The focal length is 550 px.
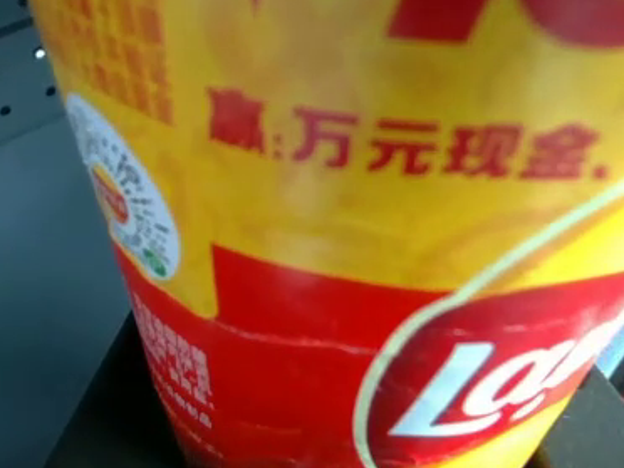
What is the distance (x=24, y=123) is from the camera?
26.4cm

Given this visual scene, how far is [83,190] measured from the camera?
0.855 ft

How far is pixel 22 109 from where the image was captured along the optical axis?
10.23 inches

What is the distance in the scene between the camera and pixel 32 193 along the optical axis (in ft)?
0.815

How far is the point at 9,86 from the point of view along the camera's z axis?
0.250m
